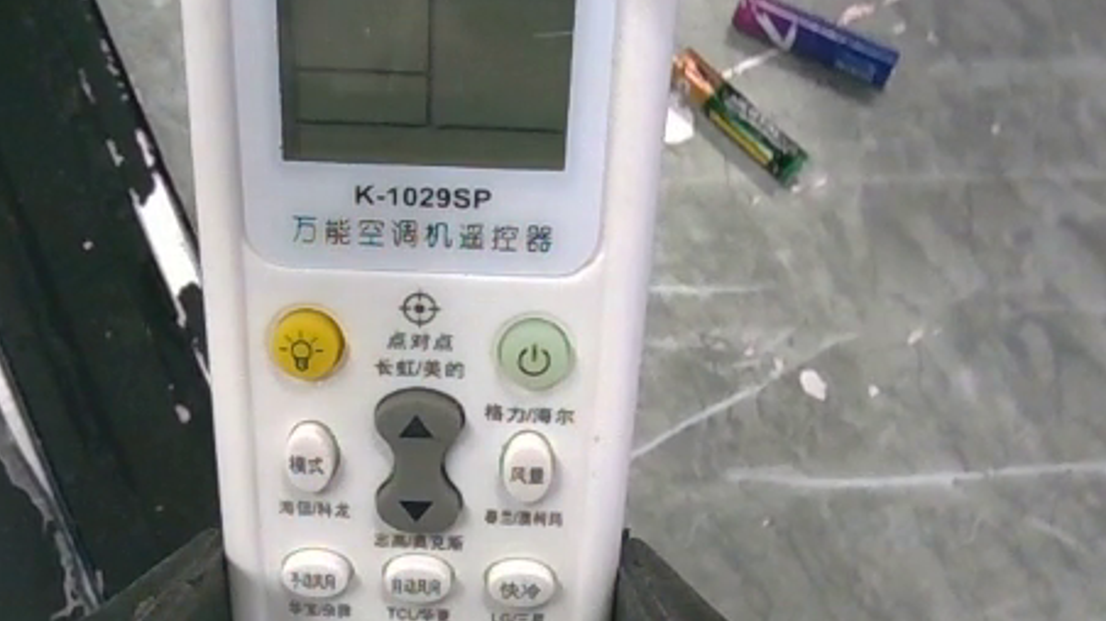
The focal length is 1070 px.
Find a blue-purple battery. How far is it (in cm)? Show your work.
Location: (771, 20)
Edge pixels: (737, 5), (892, 73)
Apparent span = sqrt((892 - 737)**2 + (73 - 5)**2) = 169 px
Physical span ~ 4.3 cm
Distance from the camera = focal length * physical span / apparent span = 1070 * 4.3 / 169 = 27.2 cm
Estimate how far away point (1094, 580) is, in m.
0.27
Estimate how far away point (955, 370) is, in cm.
27.3
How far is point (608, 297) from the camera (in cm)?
11.2
